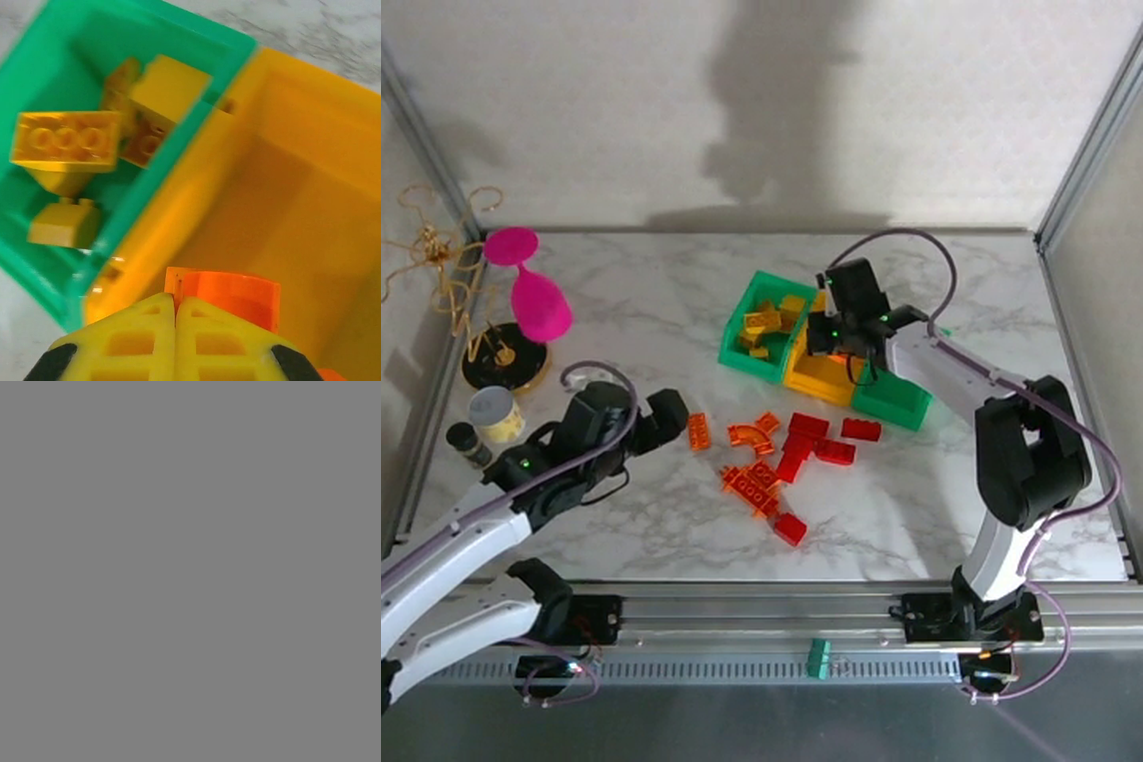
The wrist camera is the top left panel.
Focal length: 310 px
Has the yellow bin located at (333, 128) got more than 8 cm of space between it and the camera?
Yes.

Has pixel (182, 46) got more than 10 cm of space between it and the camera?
Yes.

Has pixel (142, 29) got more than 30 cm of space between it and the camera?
No.

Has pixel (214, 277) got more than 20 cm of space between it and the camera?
No.

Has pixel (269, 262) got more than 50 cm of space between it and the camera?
No.

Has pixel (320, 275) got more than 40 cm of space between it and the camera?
No.

